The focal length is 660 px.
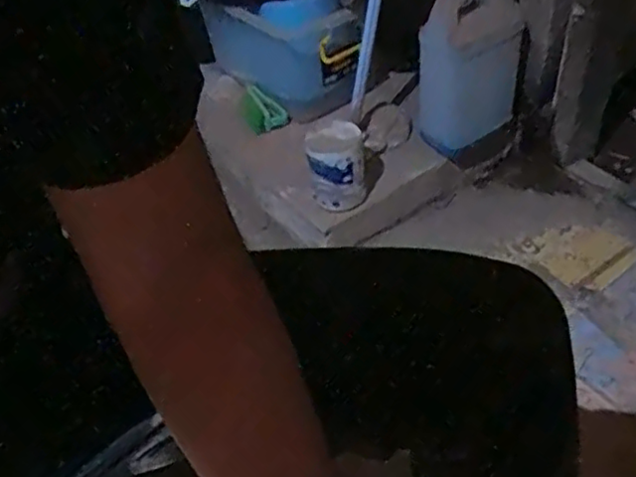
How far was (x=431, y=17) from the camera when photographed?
123.6 centimetres

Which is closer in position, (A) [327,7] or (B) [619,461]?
(B) [619,461]

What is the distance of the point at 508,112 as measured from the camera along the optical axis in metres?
1.27

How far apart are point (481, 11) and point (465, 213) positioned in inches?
15.06

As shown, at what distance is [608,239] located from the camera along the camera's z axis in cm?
123.2

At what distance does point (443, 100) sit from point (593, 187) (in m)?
0.35

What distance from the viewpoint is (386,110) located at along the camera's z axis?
4.373 ft

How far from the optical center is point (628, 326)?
3.621 ft

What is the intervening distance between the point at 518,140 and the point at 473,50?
0.647 ft

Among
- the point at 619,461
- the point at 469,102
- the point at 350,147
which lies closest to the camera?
the point at 619,461

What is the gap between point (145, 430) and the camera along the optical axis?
40.4 cm

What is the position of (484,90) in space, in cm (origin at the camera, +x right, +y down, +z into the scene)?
(32.0, -28.4, 126.4)

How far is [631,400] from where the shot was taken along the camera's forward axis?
102.3cm

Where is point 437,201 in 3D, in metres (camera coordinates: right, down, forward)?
(0.241, -0.075, 1.324)

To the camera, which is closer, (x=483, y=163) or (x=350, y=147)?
(x=350, y=147)

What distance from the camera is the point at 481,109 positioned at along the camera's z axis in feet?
4.19

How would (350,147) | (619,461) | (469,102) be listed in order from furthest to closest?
(469,102), (350,147), (619,461)

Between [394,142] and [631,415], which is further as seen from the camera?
[394,142]

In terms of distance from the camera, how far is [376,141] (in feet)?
4.42

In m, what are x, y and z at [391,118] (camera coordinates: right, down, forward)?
(0.149, -0.244, 1.338)

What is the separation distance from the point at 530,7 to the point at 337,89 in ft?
1.29

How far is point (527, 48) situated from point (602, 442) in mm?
691

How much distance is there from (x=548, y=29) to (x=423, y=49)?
0.747 feet
